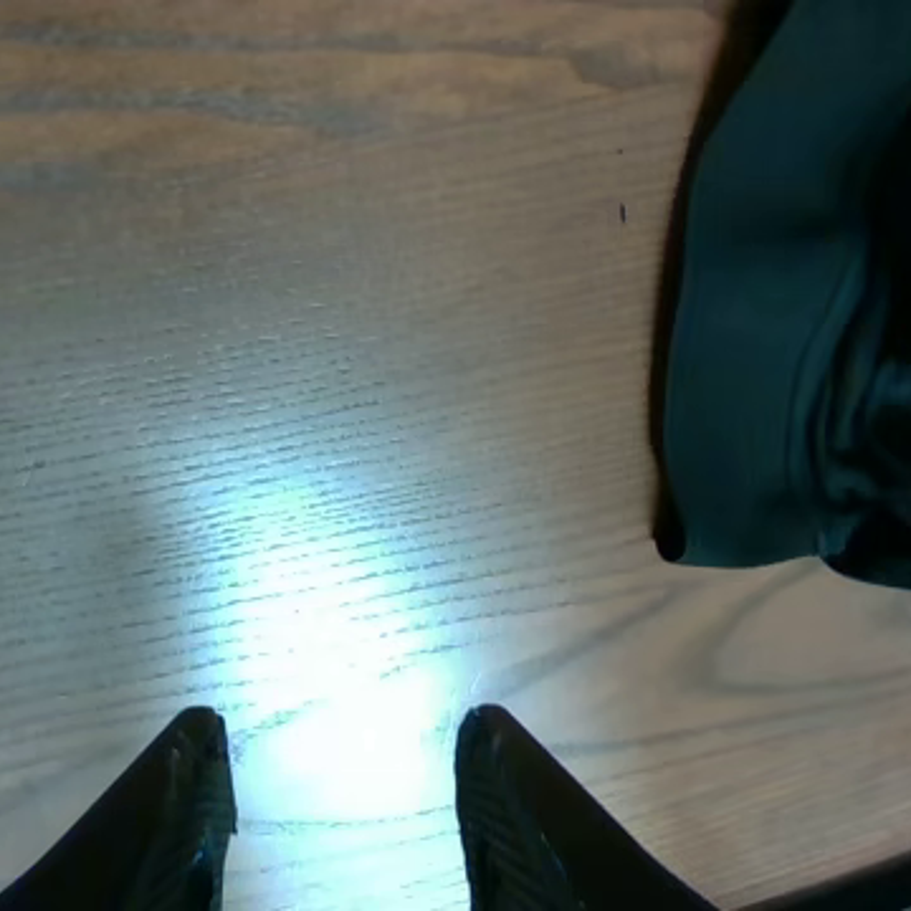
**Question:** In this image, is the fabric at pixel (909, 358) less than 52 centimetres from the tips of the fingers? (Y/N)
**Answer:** Y

